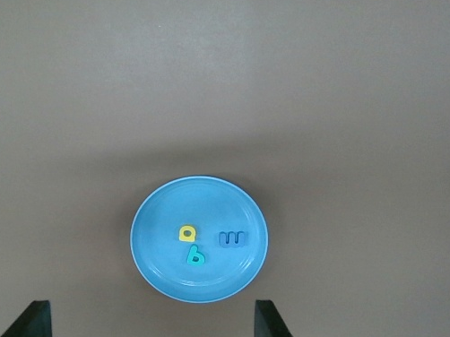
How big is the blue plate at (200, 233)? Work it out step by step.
Actual size ≈ 19.7 cm
Opposite edges: (131, 239), (268, 239)
Apparent size = 268 - 131 = 137 px
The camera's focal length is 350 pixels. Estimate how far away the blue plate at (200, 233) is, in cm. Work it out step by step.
Distance = focal length × actual size / apparent size = 350 × 19.7 / 137 = 50.3 cm
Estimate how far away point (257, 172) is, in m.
0.50
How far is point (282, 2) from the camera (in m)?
0.44
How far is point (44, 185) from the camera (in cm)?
51.1
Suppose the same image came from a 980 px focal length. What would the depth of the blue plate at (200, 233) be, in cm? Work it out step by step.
Distance = focal length × actual size / apparent size = 980 × 19.7 / 137 = 140.9 cm
